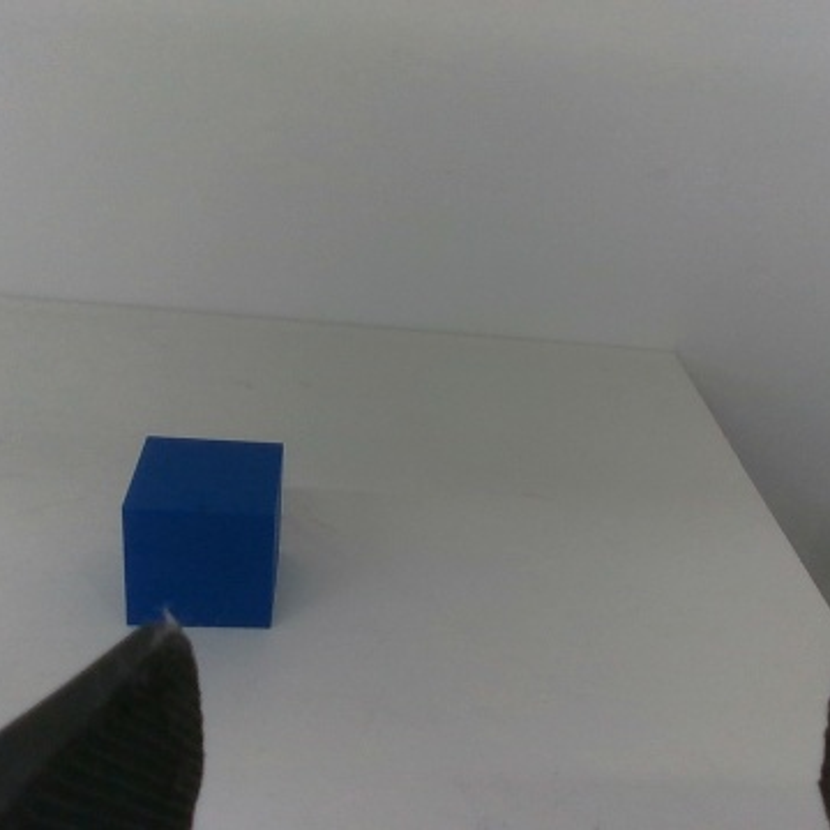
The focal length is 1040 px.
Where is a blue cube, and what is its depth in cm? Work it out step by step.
Position in the image: (208, 531)
Edges: (196, 626), (205, 438)
Size in pixels = sqrt((205 - 196)^2 + (626 - 438)^2) = 188 px
Physical size ≈ 7.2 cm
Distance = focal length * physical size / size in pixels = 1040 * 7.2 / 188 = 39.8 cm
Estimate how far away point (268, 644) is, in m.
0.38
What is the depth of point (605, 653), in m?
0.40
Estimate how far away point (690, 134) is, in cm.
60.8
